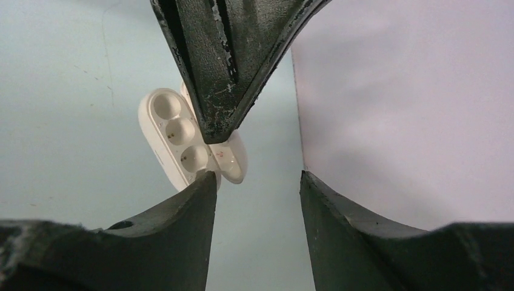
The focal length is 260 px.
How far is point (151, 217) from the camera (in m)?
0.082
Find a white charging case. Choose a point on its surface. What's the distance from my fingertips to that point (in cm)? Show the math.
Where the fingertips would meet: pixel (258, 176), depth ~ 14.9 cm
White charging case: pixel (188, 157), depth ~ 12.9 cm
Forward = object depth - fingertip depth = 12.9 - 14.9 = -2.0 cm
Right of the fingertips ~ -3.5 cm
Down from the fingertips ~ -1.2 cm
Distance = sqrt(forward**2 + right**2 + down**2) = sqrt((-2.0)**2 + (-3.5)**2 + (-1.2)**2) = 4.2 cm
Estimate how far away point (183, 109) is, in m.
0.131
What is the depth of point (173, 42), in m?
0.110
